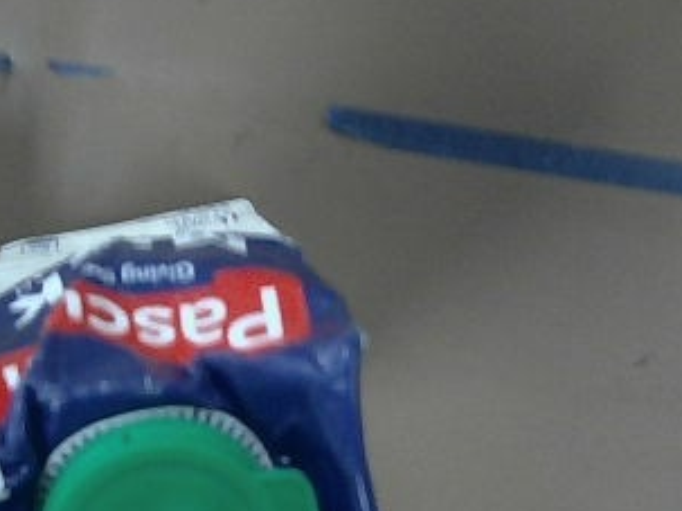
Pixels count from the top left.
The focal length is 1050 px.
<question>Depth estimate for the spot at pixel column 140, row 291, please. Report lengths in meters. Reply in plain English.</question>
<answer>The spot at pixel column 140, row 291 is at a depth of 0.151m.</answer>
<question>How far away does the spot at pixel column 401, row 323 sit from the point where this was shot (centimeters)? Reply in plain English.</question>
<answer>The spot at pixel column 401, row 323 appears at a camera distance of 32.6cm.</answer>
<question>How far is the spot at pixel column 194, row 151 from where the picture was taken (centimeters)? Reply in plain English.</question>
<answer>The distance between the lens and the spot at pixel column 194, row 151 is 31.2cm.</answer>
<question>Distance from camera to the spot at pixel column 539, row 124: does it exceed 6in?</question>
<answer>yes</answer>
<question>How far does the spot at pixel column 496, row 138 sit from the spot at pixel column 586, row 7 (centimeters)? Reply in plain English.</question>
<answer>The spot at pixel column 496, row 138 lies at a distance from the spot at pixel column 586, row 7 of about 4.5cm.</answer>
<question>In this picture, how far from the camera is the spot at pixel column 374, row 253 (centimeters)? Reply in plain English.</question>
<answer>The distance between the lens and the spot at pixel column 374, row 253 is 32.2cm.</answer>
